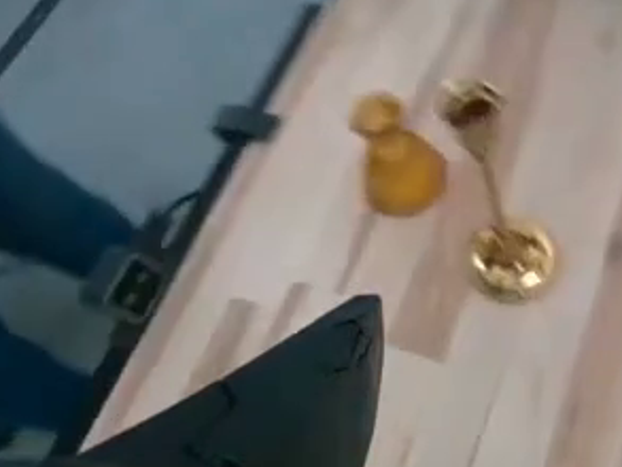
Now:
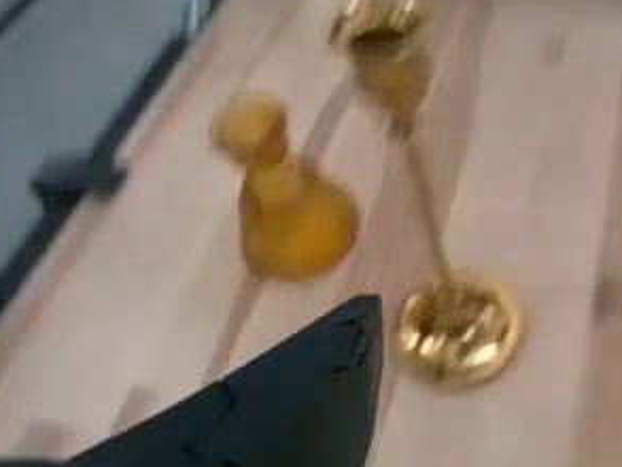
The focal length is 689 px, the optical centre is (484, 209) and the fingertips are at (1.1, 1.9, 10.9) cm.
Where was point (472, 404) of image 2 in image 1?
[518, 313]
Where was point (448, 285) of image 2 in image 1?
[504, 231]
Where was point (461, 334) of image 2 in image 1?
[513, 265]
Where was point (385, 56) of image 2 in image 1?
[473, 127]
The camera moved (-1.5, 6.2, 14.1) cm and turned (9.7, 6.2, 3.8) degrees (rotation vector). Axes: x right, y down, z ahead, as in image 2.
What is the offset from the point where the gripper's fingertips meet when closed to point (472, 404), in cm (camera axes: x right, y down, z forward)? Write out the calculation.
Same point in image 1: (518, 313)
Lens distortion: small
Corrected for the turn = (518, 313) rotated by (-9.7, -6.2, -3.8) degrees = (454, 437)
Disparity in y = 437 - 404 = 33 px
Pixels from centre = 437 - 209 = 228 px
Depth = (focal length * move down - pixels from centre * move ahead) / disparity = (689 * 6.2 - 228 * 14.1) / 33 = (4271.8 - 3214.8) / 33 = 1057 / 33 = 32.0 cm
Right of the camera = (x - centre x) * depth / focal length = (472 - 484) * 32.0 / 689 = -0.6 cm
Down from the camera = (y - centre y) * depth / focal length = (404 - 209) * 32.0 / 689 = 9.1 cm
From the fingertips = (right, down, depth) - fingertips = (-0.6, 9.1, 32.0) - (1.1, 1.9, 10.9) = (-1.7, 7.2, 21.1) cm
Is that point where the fingertips would close? no
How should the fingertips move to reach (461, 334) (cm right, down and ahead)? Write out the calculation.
Same point in image 1: (513, 265)
Lens distortion: small
Corrected for the turn = (513, 265) rotated by (-9.7, -6.2, -3.8) degrees = (446, 386)
Disparity in y = 386 - 334 = 52 px
Pixels from centre = 386 - 209 = 177 px
Depth = (focal length * move down - pixels from centre * move ahead) / disparity = (689 * 6.2 - 177 * 14.1) / 52 = (4271.8 - 2495.7) / 52 = 1776.1 / 52 = 34.2 cm
Right of the camera = (x - centre x) * depth / focal length = (461 - 484) * 34.2 / 689 = -1.1 cm
Down from the camera = (y - centre y) * depth / focal length = (334 - 209) * 34.2 / 689 = 6.2 cm
From the fingertips = (right, down, depth) - fingertips = (-1.1, 6.2, 34.2) - (1.1, 1.9, 10.9) = (-2.2, 4.3, 23.3) cm
Is that point where the fingertips would close? no
